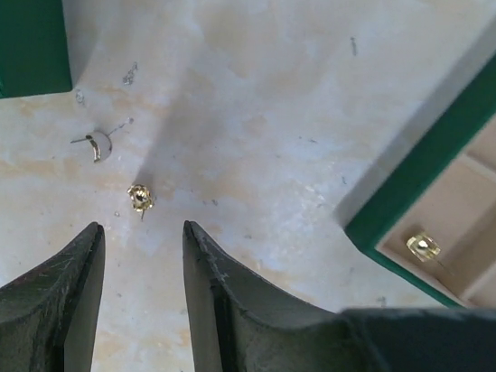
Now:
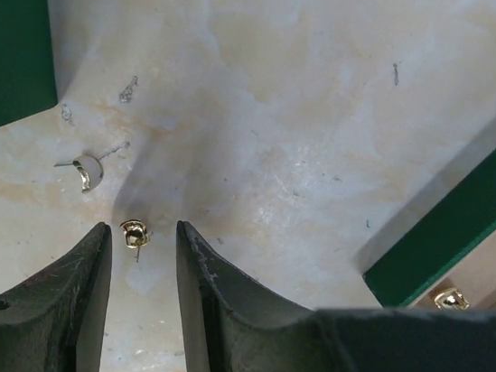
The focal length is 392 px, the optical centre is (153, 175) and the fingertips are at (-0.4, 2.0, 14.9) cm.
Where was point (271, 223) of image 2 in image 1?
[258, 183]
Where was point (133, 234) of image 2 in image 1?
[139, 198]
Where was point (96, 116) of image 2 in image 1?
[104, 98]
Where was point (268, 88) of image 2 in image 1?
[247, 66]
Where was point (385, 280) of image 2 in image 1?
[360, 228]
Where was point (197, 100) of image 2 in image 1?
[188, 80]
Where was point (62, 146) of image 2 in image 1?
[77, 125]
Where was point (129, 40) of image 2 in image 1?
[129, 32]
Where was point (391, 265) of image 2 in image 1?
[367, 218]
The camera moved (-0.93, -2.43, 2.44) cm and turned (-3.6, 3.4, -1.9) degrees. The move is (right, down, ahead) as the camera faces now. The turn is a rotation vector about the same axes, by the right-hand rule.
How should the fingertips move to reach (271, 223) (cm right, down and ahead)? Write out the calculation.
Same point in image 1: (258, 183)
Lens distortion: small
With the camera's turn undone = (258, 183) rotated by (3.6, -3.4, 1.9) degrees = (234, 161)
Parallax in y = 161 - 223 = -62 px
Pixels from centre = 161 - 175 = -14 px
Depth = (focal length · move down - pixels from centre · move ahead) / parallax = (392 · (-2.43) - (-14) · 2.44) / (-62) = (-952.56 - (-34.16)) / (-62) = -918.4 / (-62) = 14.8 cm
Right of the camera = (x - centre x) · depth / focal length = (271 - 153) · 14.8 / 392 = 4.5 cm
Down from the camera = (y - centre y) · depth / focal length = (223 - 175) · 14.8 / 392 = 1.8 cm
From the fingertips = (right, down, depth) - fingertips = (4.5, 1.8, 14.8) - (-0.4, 2.0, 14.9) = (4.9, -0.2, -0.1) cm
Between the fingers? maybe
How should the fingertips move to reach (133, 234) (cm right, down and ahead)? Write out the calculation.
Same point in image 1: (139, 198)
Lens distortion: small
With the camera's turn undone = (139, 198) rotated by (3.6, -3.4, 1.9) degrees = (115, 173)
Parallax in y = 173 - 234 = -61 px
Pixels from centre = 173 - 175 = -2 px
Depth = (focal length · move down - pixels from centre · move ahead) / parallax = (392 · (-2.43) - (-2) · 2.44) / (-61) = (-952.56 - (-4.88)) / (-61) = -947.68 / (-61) = 15.5 cm
Right of the camera = (x - centre x) · depth / focal length = (133 - 153) · 15.5 / 392 = -0.8 cm
Down from the camera = (y - centre y) · depth / focal length = (234 - 175) · 15.5 / 392 = 2.3 cm
From the fingertips = (right, down, depth) - fingertips = (-0.8, 2.3, 15.5) - (-0.4, 2.0, 14.9) = (-0.4, 0.3, 0.6) cm
Between the fingers? yes
